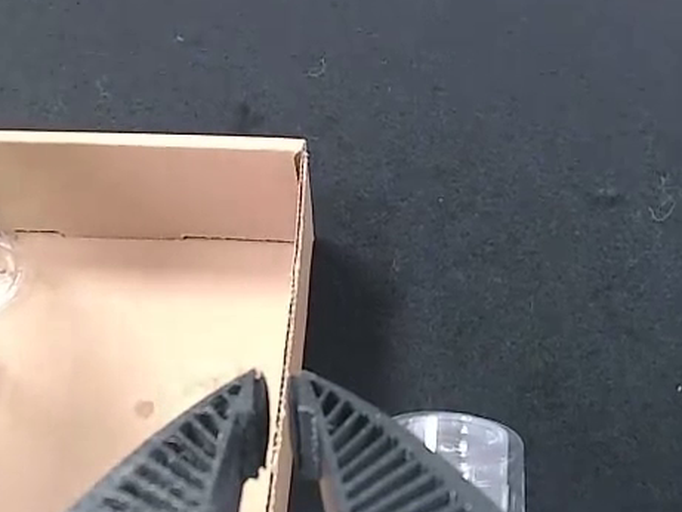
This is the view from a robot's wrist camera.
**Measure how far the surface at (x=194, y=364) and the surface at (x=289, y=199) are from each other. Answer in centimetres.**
It's about 6.8 cm.

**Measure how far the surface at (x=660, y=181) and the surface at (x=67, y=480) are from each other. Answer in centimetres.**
It's about 23.9 cm.

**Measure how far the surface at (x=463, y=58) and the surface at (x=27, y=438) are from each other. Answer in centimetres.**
It's about 23.6 cm.

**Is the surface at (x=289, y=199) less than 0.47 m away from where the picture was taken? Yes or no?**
Yes.

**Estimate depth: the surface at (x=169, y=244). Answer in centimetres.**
Close to 26.9 cm.

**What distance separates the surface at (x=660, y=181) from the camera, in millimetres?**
Roughly 267 mm from the viewpoint.

